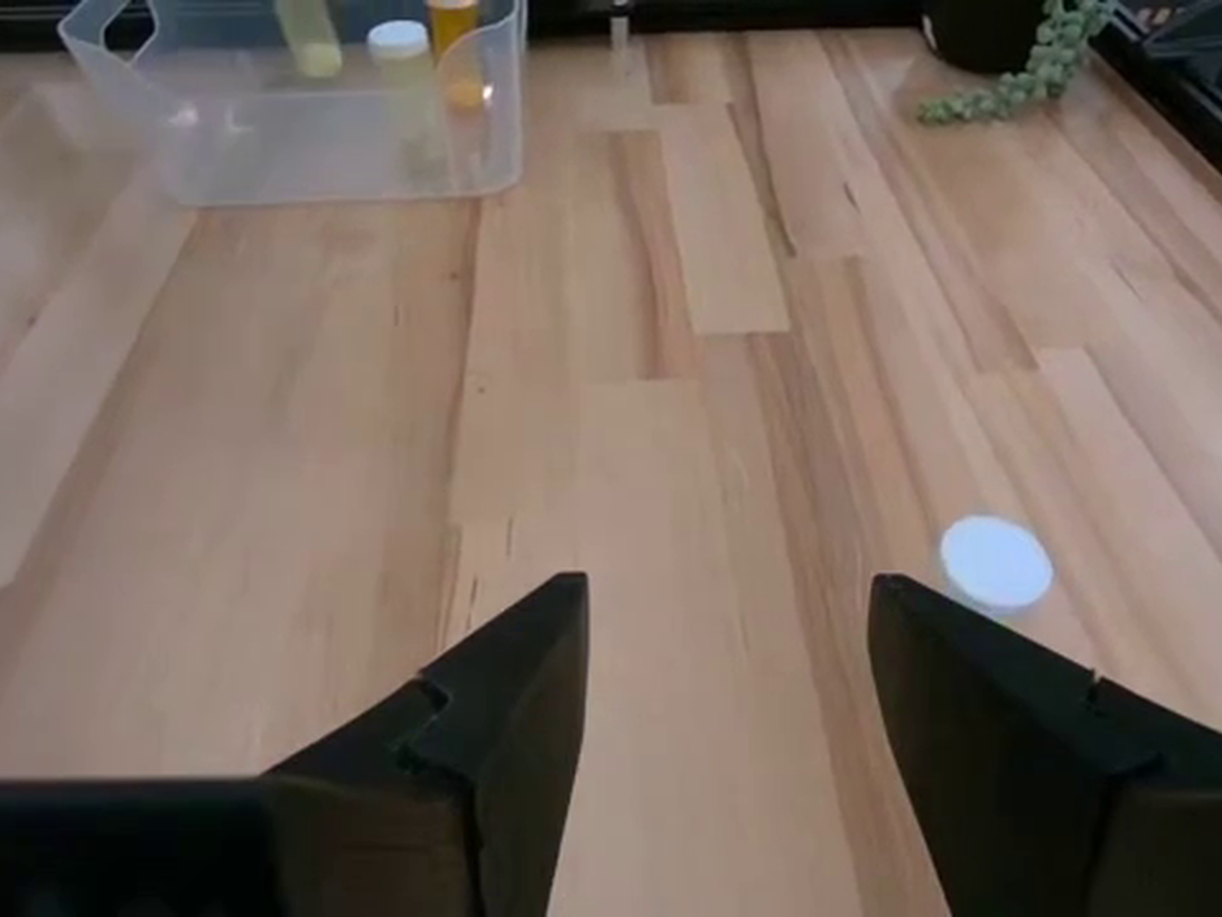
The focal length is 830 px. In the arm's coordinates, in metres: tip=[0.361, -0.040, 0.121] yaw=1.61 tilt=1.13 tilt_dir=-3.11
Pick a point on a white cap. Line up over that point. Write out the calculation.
White cap: at (991, 556)
Spot straight below the gripper: (700, 905)
Offset right in the picture ≈ 0.069 m
Offset up in the picture ≈ 0.059 m
Picture right, in the arm's axes = (cos(yaw), sin(yaw)) = (cos(1.61), sin(1.61)) = (-0.039, 0.999)
Picture up, in the arm's axes = (-sin(yaw), cos(yaw)) = (-0.999, -0.039)
Move = offset right · picture right + offset up · picture up = 0.069 · (-0.039, 0.999) + 0.059 · (-0.999, -0.039) = (-0.062, 0.067) m
New position = tip + move = (0.361, -0.040) + (-0.062, 0.067) = (0.299, 0.027) m
Length of the move = √((-0.062)² + 0.067²) = 0.091 m
Already lined up (within 0.02 m)? 0.091 ≥ 0.02, so no
